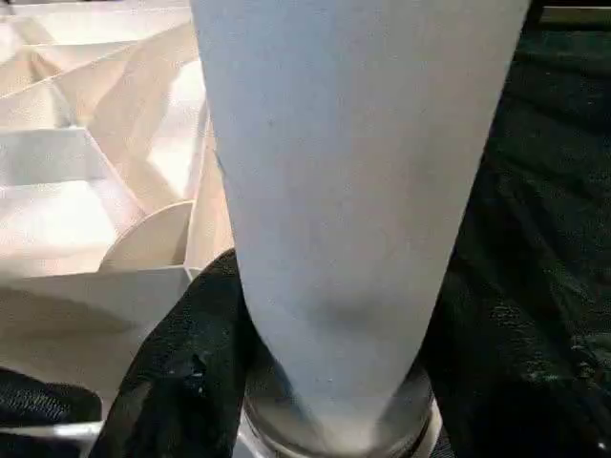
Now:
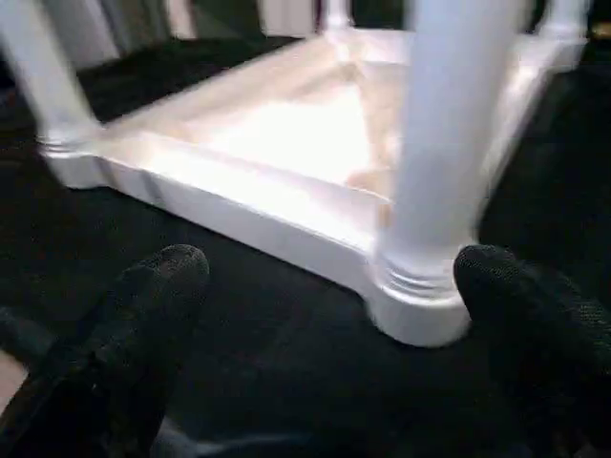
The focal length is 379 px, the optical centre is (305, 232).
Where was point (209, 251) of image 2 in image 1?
out of view
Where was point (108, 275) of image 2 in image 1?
out of view
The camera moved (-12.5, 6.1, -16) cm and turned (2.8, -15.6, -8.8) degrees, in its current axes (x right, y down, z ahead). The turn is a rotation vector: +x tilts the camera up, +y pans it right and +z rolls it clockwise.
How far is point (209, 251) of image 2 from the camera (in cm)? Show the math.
Same point in image 1: out of view, so can't triangulate
Estimated depth ≈ 31.4 cm
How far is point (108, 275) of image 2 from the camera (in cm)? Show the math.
Same point in image 1: out of view, so can't triangulate
Estimated depth ≈ 29.5 cm
